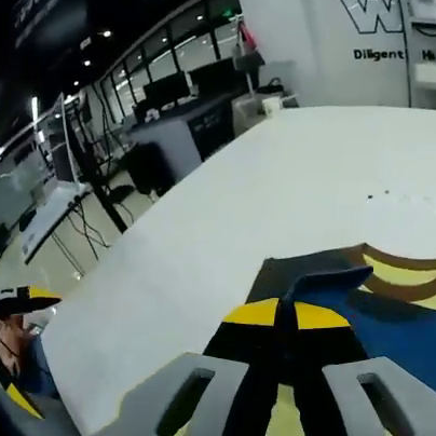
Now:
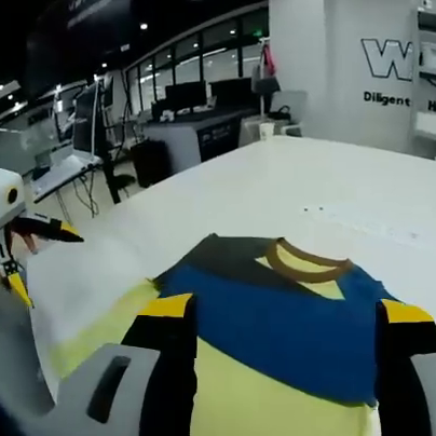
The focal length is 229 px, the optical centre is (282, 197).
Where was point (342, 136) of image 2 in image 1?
[339, 99]
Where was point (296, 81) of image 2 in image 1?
[279, 52]
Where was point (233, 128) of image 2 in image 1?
[224, 112]
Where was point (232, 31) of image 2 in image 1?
[200, 17]
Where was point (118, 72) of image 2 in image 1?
[90, 87]
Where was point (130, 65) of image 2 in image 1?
[101, 76]
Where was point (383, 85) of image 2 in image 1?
[372, 41]
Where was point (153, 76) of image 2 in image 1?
[128, 80]
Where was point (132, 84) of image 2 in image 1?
[108, 94]
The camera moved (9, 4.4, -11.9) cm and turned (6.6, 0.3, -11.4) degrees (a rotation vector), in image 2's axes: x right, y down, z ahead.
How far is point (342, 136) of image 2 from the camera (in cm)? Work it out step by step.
Match in image 1: (339, 99)
Lens distortion: too large to triangulate
Estimated depth ≈ 257.6 cm
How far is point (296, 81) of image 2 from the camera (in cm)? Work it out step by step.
Match in image 1: (279, 52)
Lens distortion: too large to triangulate
Estimated depth ≈ 232.1 cm
